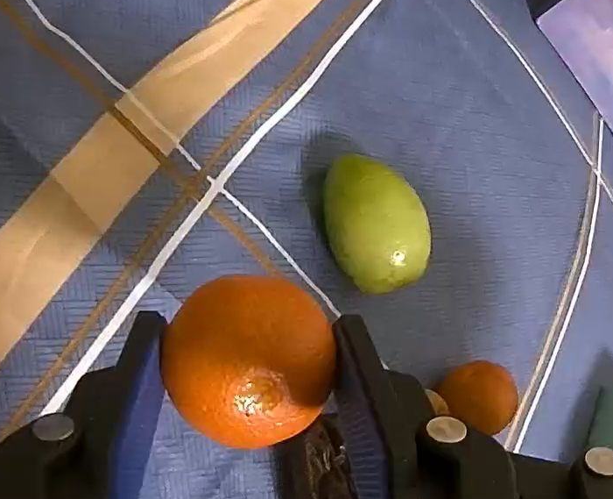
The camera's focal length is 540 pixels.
Q: Now find how far the spot at pixel <457, 424> is from the spot at pixel <5, 254>.
A) 47mm B) 78mm C) 129mm D) 214mm
A: C
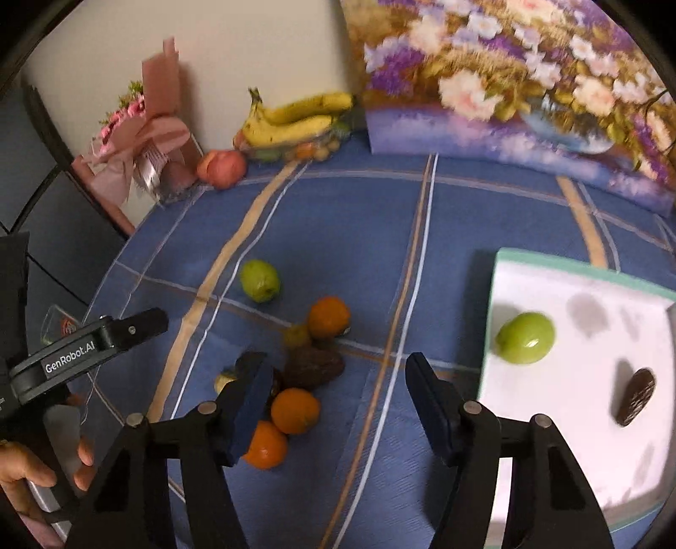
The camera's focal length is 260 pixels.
Q: Now find how far the spot at pixel <259, 262> is from the spot at pixel <248, 283>.
A) 43mm B) 76mm C) 25mm
A: C
